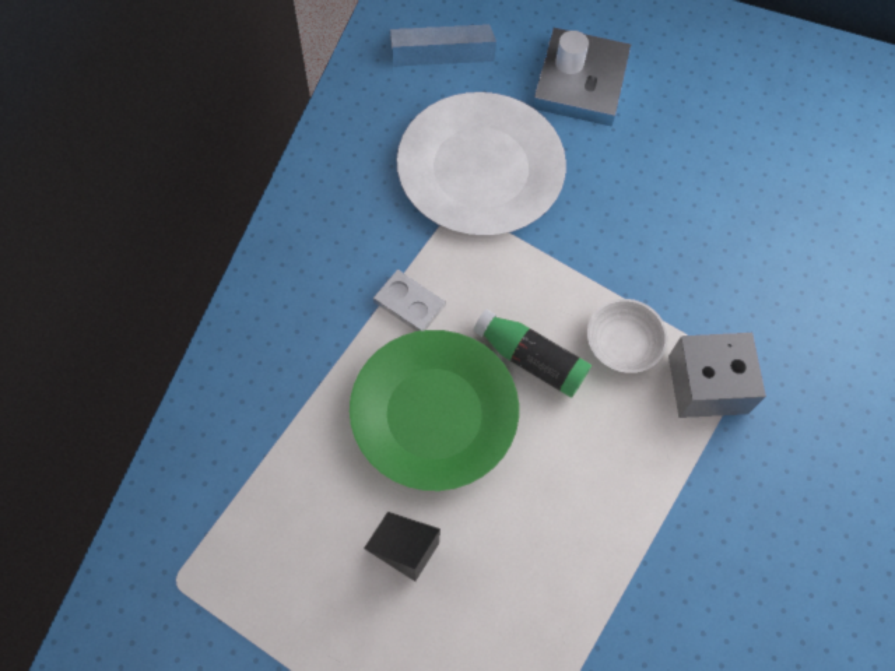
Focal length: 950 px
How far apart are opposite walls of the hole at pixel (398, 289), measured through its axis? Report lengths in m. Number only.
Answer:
0.024
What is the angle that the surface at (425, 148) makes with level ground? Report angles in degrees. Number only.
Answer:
18
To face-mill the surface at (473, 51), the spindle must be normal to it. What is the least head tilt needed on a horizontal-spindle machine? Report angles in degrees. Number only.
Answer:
0
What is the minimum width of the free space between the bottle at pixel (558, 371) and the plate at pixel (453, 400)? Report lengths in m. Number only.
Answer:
0.005
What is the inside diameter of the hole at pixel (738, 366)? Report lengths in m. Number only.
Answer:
0.018
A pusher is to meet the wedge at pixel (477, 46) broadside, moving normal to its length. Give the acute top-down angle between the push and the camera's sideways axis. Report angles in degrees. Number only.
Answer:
82
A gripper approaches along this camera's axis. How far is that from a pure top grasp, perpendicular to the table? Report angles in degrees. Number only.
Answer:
23
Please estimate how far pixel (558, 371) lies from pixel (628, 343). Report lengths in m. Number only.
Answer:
0.108
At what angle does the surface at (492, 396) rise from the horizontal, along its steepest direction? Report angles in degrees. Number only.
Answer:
28
